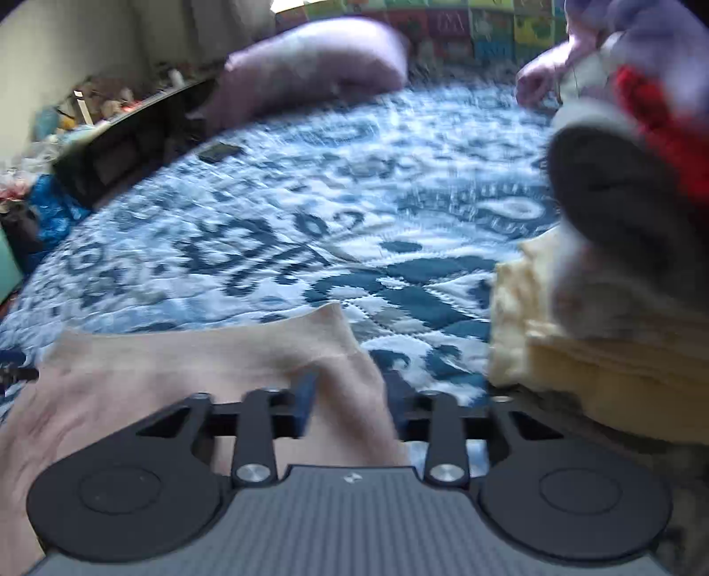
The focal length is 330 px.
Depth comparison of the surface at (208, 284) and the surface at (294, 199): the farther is the surface at (294, 199).
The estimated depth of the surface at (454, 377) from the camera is 20 centimeters.
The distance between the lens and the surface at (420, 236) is 31 centimeters.
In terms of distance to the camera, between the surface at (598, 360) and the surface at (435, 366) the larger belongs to the surface at (435, 366).
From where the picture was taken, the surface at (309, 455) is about 18 centimeters away.
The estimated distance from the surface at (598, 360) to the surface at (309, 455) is 17 centimeters.
